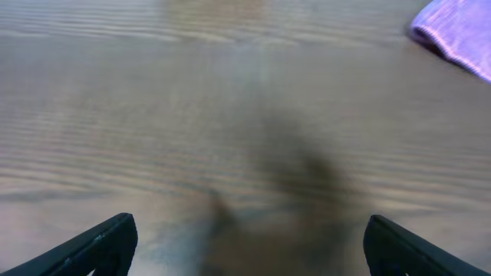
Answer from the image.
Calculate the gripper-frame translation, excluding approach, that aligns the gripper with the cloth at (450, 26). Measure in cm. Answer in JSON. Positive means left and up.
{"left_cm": -21.9, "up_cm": 6.4}
